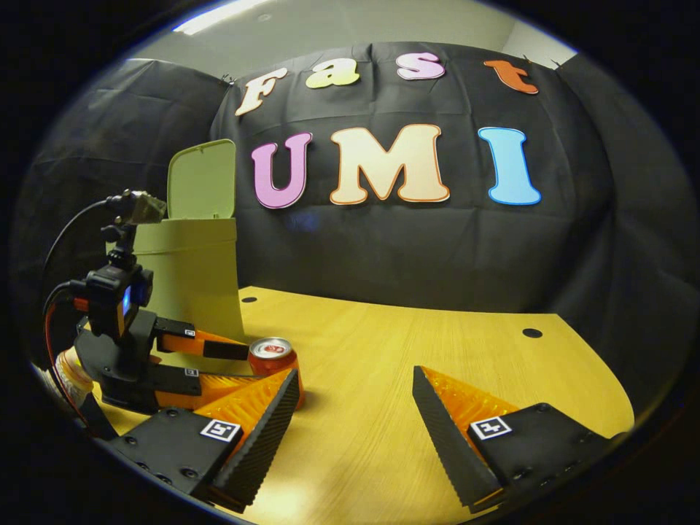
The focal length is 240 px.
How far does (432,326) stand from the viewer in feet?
1.86

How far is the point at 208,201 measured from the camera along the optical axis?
1.350ft

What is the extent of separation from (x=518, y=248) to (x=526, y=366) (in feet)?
1.33

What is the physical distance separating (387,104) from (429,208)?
46.5cm

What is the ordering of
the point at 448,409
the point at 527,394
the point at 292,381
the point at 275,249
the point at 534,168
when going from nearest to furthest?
the point at 448,409, the point at 292,381, the point at 527,394, the point at 534,168, the point at 275,249

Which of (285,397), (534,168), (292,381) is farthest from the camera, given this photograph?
(534,168)

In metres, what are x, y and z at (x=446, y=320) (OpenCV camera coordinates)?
(0.271, 0.184, 0.598)

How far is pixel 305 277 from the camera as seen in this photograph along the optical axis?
0.84 metres

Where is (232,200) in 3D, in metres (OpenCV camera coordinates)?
(-0.236, -0.141, 0.408)

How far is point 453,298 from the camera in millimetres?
662

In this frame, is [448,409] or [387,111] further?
[387,111]

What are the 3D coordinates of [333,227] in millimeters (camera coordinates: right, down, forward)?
(-55, -133, 766)

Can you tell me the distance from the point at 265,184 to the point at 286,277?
1.409ft

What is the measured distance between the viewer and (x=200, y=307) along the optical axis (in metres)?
0.29

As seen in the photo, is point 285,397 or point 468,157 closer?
point 285,397

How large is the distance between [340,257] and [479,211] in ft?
1.55

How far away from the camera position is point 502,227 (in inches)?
22.56

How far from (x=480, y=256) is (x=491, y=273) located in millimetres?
72

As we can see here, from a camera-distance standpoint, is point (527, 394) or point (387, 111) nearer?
point (527, 394)

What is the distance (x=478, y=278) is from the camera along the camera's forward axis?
2.047 feet

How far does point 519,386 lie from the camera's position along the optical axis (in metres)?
0.27

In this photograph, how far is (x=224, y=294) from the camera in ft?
1.18

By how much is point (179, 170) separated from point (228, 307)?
37.1 centimetres
